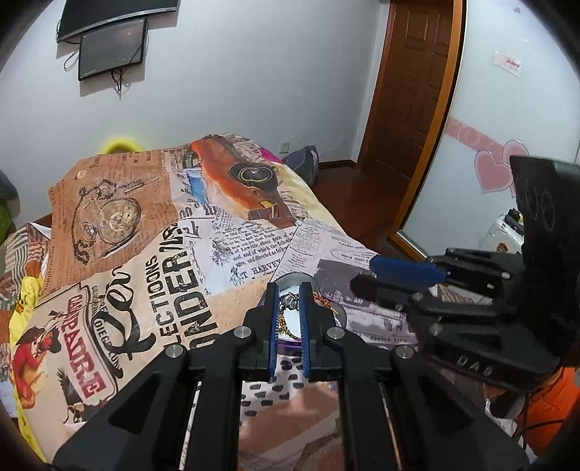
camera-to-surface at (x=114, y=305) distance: 9.1 inches
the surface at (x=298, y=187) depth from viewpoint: 27.8 inches
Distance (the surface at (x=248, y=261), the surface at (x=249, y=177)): 16.5 inches
